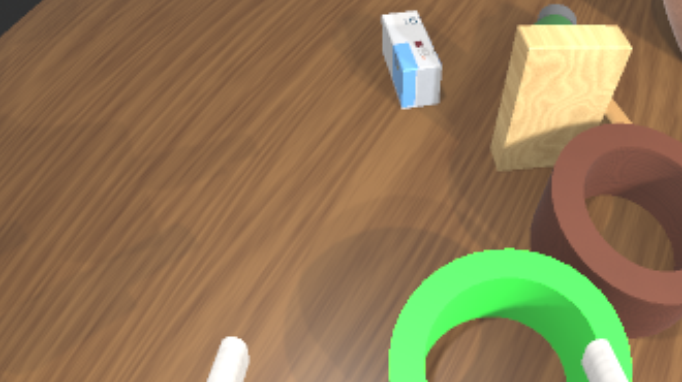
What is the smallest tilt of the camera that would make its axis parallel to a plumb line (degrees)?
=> About 35 degrees.
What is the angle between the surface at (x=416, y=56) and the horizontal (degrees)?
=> About 1 degree.
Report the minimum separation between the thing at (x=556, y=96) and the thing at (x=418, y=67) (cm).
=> About 4.9 cm.
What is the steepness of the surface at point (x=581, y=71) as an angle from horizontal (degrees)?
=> About 90 degrees.
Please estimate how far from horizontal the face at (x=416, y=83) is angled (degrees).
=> About 90 degrees.
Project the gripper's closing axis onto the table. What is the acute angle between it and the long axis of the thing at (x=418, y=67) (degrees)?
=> About 77 degrees.
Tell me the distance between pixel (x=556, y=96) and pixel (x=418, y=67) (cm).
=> About 9.2 cm.
